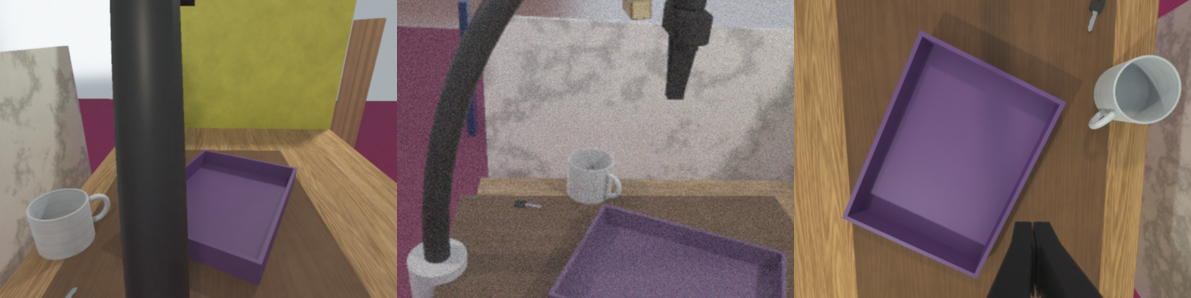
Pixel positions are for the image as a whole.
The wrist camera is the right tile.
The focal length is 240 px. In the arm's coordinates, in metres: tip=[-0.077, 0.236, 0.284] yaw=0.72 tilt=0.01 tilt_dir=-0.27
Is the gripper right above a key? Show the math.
Key: pixel (1094, 10)
Where the gripper would land: (1018, 149)
Gap right in the image: about 0.116 m
Gap up in the image: about 0.223 m
Image right, in the arm's axes = (cos(yaw), sin(yaw)) = (cos(0.72), sin(0.72)) = (0.752, 0.659)
Image up, in the arm's axes = (-sin(yaw), cos(yaw)) = (-0.659, 0.752)
Move = gap right * image right + gap up * image up = 0.116 * (0.752, 0.659) + 0.223 * (-0.659, 0.752) = (-0.060, 0.244) m
New position = tip + move = (-0.077, 0.236) + (-0.060, 0.244) = (-0.137, 0.480) m
Distance to move = sqrt((-0.060)^2 + 0.244^2) = 0.251 m
Lined up (within 0.02 m)? 0.251 >= 0.02, so no
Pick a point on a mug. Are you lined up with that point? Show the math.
Mug: pixel (1137, 91)
Where the gripper would land: (1018, 149)
Gap right in the image: about 0.191 m
Gap up in the image: about 0.098 m
Image right, in the arm's axes = (cos(yaw), sin(yaw)) = (cos(0.72), sin(0.72)) = (0.752, 0.659)
Image up, in the arm's axes = (-sin(yaw), cos(yaw)) = (-0.659, 0.752)
Move = gap right * image right + gap up * image up = 0.191 * (0.752, 0.659) + 0.098 * (-0.659, 0.752) = (0.079, 0.200) m
New position = tip + move = (-0.077, 0.236) + (0.079, 0.200) = (0.002, 0.436) m
Distance to move = sqrt(0.079^2 + 0.200^2) = 0.215 m
Lined up (within 0.02 m)? 0.215 >= 0.02, so no
